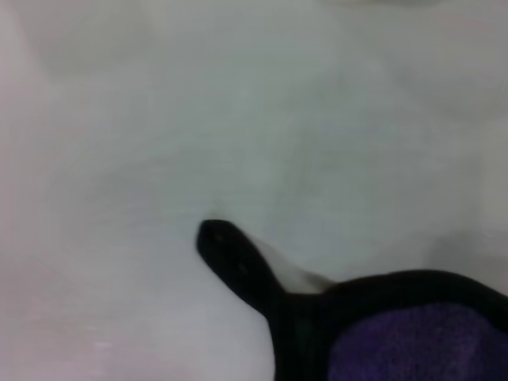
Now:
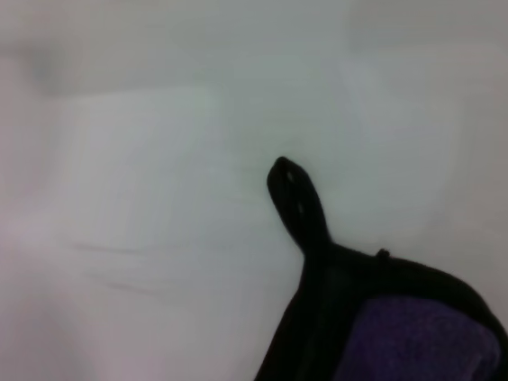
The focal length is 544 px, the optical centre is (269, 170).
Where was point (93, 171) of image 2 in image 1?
out of view
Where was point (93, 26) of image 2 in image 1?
out of view
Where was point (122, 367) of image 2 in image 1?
out of view
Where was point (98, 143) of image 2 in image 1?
out of view
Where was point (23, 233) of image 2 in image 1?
out of view
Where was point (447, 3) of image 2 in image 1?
out of view
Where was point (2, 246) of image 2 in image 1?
out of view
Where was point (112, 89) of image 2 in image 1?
out of view
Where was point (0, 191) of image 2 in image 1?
out of view
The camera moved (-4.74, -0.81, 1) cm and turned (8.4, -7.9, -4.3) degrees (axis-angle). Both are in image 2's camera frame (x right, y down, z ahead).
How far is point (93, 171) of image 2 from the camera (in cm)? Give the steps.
In image 1: out of view, so can't triangulate
Depth by eye ≈ 26.3 cm
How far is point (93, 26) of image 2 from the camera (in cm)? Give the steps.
In image 1: out of view, so can't triangulate
Depth by eye ≈ 28.9 cm
